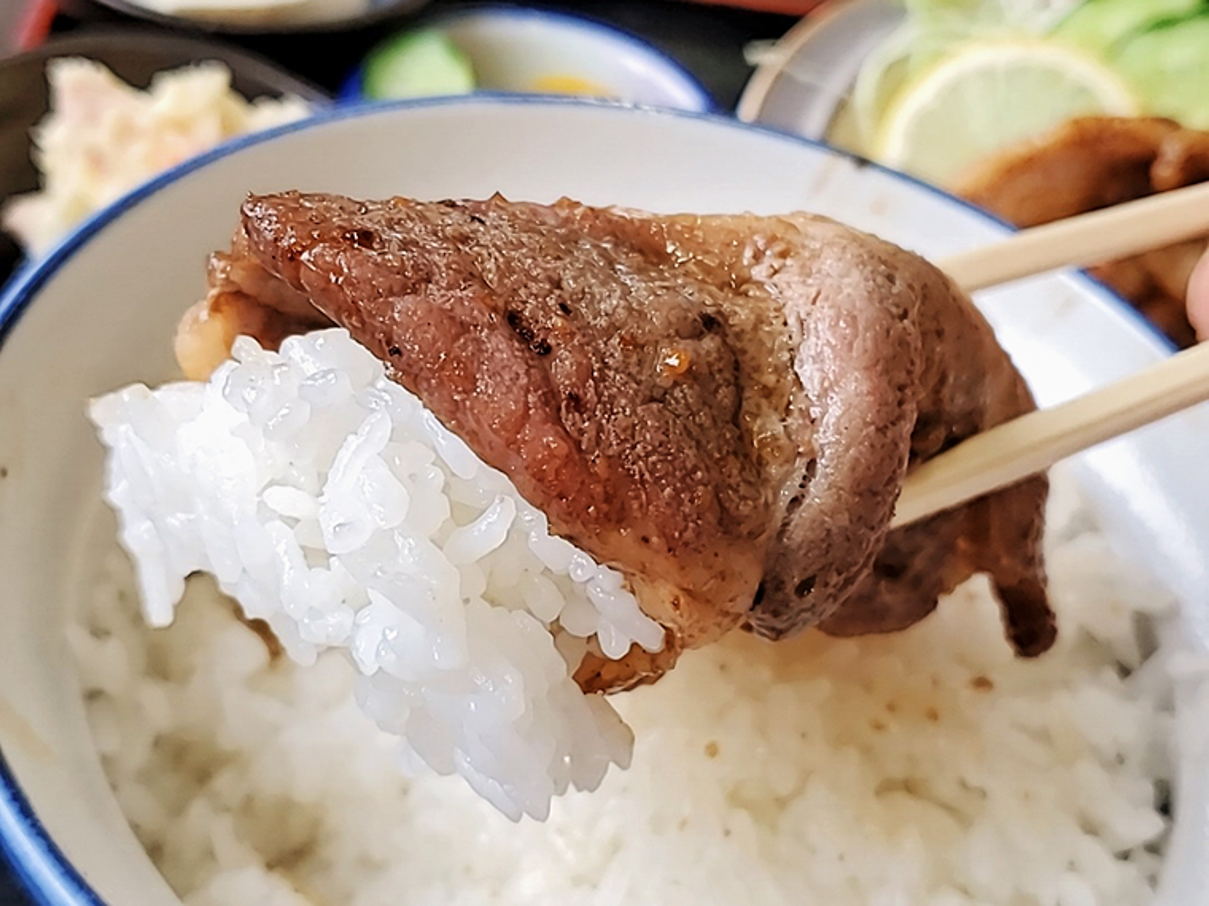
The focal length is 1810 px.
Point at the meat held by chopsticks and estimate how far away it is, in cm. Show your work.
Location: (681, 396)
Endpoints: (242, 218), (1037, 542)
Apparent span = √((1037 - 242)² + (542 - 218)²) = 858 px
Actual span ≈ 7.5 cm
Depth = focal length × actual span / apparent span = 1810 × 7.5 / 858 = 15.8 cm
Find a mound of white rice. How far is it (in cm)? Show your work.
Location: (377, 558)
Endpoints: (134, 387), (630, 744)
Apparent span = √((630 - 134)² + (744 - 387)²) = 611 px
Actual span ≈ 5.5 cm
Depth = focal length × actual span / apparent span = 1810 × 5.5 / 611 = 16.3 cm
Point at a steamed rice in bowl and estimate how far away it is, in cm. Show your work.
Location: (700, 770)
Endpoints: (112, 778), (1170, 754)
Apparent span = √((1170 - 112)² + (778 - 754)²) = 1058 px
Actual span ≈ 11.7 cm
Depth = focal length × actual span / apparent span = 1810 × 11.7 / 1058 = 20.0 cm
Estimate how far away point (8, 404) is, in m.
0.186
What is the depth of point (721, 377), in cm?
15.9
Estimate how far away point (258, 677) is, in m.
0.205
